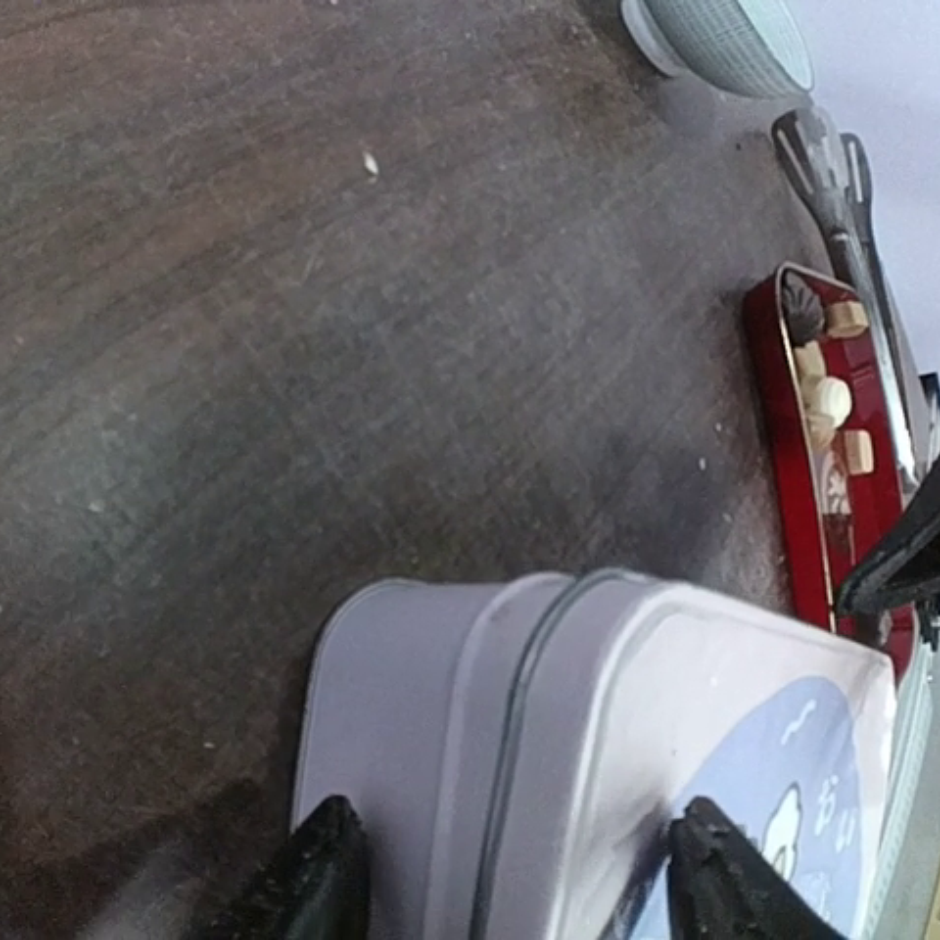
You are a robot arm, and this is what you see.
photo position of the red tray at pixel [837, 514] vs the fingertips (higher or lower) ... Higher.
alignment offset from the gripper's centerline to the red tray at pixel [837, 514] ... Right by 0.17 m, down by 0.06 m.
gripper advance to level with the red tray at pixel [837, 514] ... 0.23 m.
